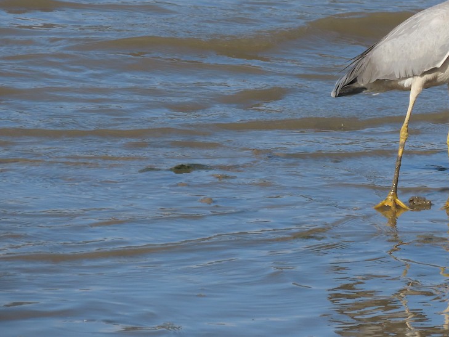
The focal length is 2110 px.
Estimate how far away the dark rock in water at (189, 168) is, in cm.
1435.9
